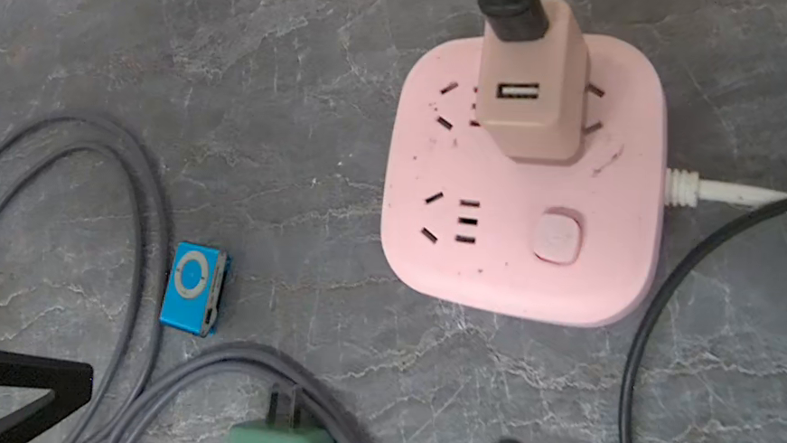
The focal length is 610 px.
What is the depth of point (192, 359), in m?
0.30
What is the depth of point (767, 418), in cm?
19.2
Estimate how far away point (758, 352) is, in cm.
19.8
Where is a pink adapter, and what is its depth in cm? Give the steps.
Position in the image: (519, 238)
Edge pixels: (388, 162), (664, 187)
Span in the image = sqrt((664 - 388)**2 + (187 - 162)**2) = 277 px
Actual span ~ 9.7 cm
Depth = focal length * actual span / span in the image = 610 * 9.7 / 277 = 21.4 cm
